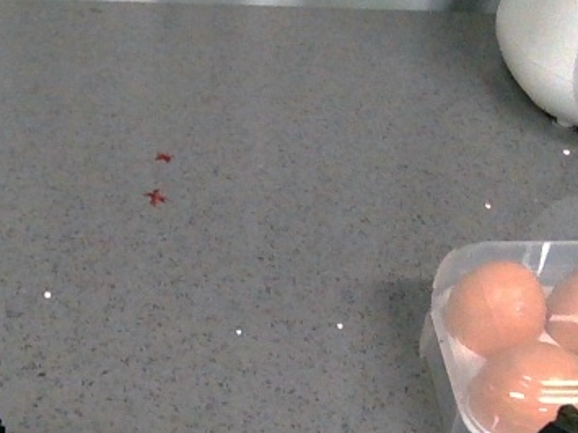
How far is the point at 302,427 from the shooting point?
28.8 centimetres

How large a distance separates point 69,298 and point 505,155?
0.328 metres

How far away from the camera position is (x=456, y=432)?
0.900ft

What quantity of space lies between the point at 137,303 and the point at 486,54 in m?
0.443

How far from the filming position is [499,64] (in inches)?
24.67

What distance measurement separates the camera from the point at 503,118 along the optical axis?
544 mm

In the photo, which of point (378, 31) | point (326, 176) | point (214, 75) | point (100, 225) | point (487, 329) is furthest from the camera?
point (378, 31)

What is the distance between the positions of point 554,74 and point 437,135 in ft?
0.292

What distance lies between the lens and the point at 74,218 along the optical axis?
0.394 m

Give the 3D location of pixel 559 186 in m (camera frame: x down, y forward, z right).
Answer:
(-0.019, 0.473, 0.183)

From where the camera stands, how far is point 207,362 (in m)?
0.313

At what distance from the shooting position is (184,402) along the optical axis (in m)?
0.292

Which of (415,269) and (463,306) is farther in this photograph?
(415,269)

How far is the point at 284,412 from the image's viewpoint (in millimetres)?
294

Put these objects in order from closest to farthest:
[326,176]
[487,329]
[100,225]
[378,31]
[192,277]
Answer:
[487,329] → [192,277] → [100,225] → [326,176] → [378,31]

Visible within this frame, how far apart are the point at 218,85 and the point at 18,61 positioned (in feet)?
0.598

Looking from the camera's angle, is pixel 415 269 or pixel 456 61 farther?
pixel 456 61

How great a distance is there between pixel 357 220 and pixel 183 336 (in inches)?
5.73

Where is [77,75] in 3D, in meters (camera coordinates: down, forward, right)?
(-0.120, 0.554, -0.181)

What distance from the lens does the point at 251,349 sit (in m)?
0.323

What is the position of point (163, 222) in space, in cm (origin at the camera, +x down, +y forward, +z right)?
(0.4, 40.0, -7.8)

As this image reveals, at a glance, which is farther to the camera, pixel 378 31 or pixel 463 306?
pixel 378 31
